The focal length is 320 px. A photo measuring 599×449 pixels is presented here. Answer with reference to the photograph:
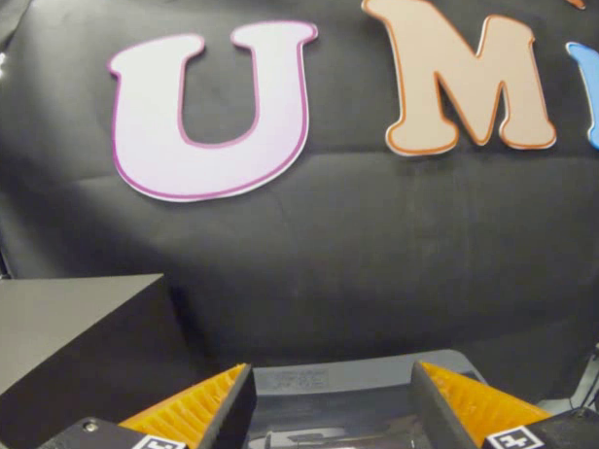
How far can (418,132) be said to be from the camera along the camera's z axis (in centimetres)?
60.0

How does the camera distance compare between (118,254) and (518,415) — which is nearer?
(518,415)

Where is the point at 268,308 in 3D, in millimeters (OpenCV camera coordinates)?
(-67, 201, 648)

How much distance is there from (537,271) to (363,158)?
0.54 metres

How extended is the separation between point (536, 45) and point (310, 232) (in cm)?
87.9

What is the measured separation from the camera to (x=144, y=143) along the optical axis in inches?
24.29

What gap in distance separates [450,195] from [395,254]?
0.612 ft

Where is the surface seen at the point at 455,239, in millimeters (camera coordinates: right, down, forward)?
(332, 34, 623)

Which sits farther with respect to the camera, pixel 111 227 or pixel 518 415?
pixel 111 227

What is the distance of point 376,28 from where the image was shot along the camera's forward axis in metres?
0.59

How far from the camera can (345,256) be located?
632mm

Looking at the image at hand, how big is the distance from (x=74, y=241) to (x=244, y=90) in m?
0.57

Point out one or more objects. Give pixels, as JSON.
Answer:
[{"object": "grey top-loading washing machine", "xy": [338, 425]}]

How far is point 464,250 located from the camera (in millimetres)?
625

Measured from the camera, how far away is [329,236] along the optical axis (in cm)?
62.9

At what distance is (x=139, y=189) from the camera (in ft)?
2.05

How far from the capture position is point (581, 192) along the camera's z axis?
0.60 meters
